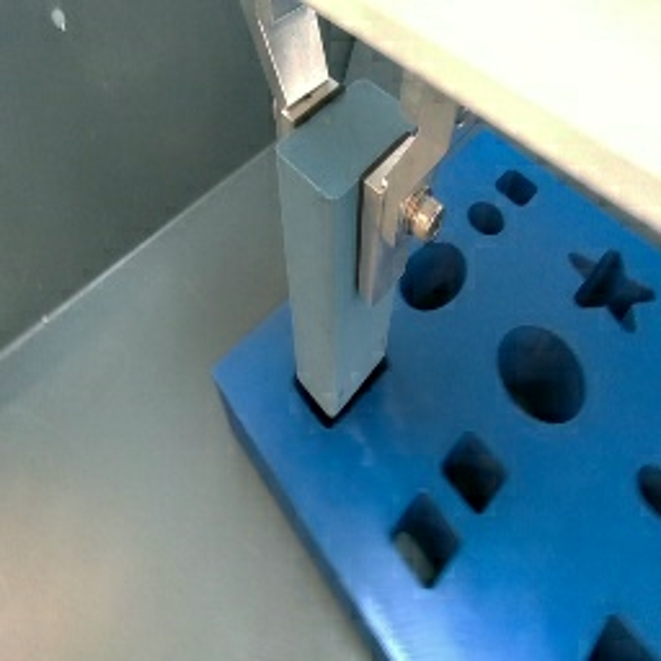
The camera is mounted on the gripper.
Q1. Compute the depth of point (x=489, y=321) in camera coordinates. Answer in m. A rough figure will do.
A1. Somewhere near 0.21 m.

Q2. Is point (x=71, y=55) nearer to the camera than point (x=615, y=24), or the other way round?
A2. Point (x=615, y=24) is nearer.

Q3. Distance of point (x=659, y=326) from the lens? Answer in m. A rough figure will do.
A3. 0.21 m from the camera.

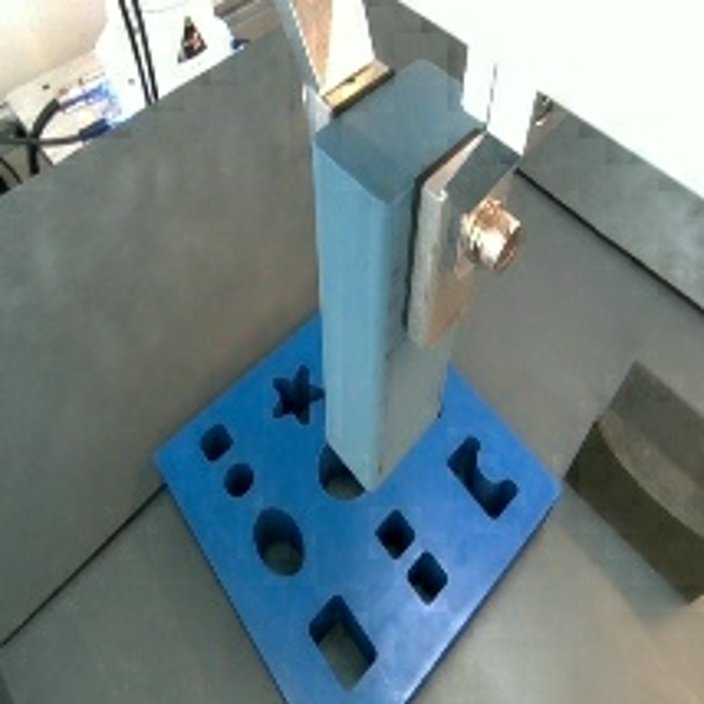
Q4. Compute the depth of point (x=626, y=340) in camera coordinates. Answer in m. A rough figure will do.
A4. Somewhere near 0.53 m.

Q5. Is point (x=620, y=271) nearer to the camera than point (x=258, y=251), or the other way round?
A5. Point (x=258, y=251) is nearer.

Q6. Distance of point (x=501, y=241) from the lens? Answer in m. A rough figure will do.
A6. 0.12 m from the camera.

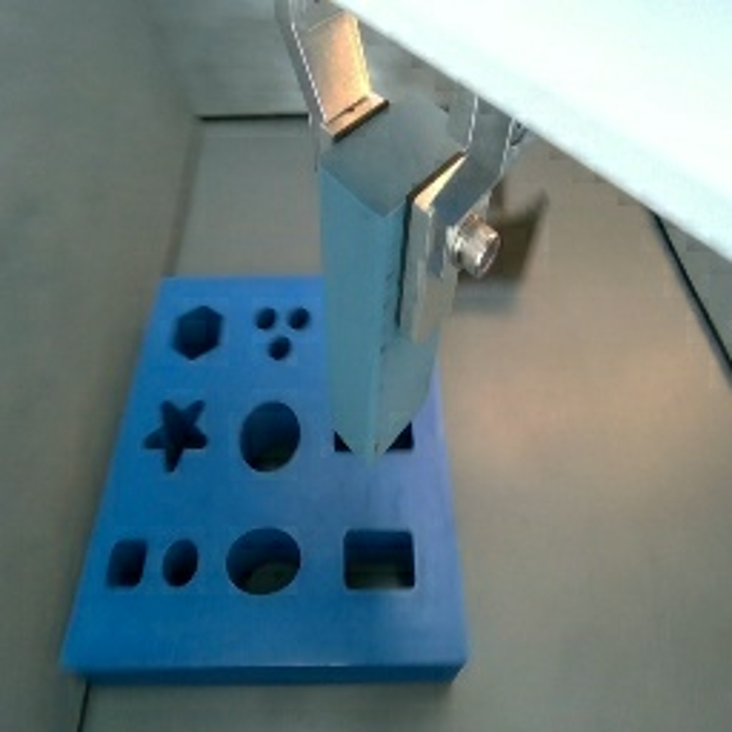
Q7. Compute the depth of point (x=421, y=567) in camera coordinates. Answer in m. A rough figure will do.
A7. Somewhere near 0.27 m.

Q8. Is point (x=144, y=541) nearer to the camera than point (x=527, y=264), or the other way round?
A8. Point (x=144, y=541) is nearer.

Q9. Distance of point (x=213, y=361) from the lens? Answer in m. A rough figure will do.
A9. 0.34 m from the camera.

